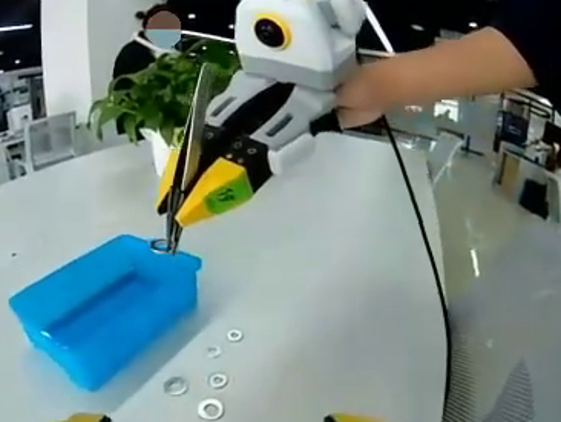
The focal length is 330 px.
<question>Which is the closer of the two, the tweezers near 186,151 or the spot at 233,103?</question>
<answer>The tweezers near 186,151</answer>
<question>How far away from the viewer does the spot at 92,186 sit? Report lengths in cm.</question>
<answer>69.8 cm</answer>
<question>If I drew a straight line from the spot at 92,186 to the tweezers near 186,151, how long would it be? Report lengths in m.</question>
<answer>0.641 m</answer>
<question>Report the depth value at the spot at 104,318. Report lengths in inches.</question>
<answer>11.0 in</answer>
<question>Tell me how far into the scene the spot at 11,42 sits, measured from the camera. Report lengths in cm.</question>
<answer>352.1 cm</answer>
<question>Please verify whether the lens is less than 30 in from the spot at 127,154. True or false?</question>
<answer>False</answer>
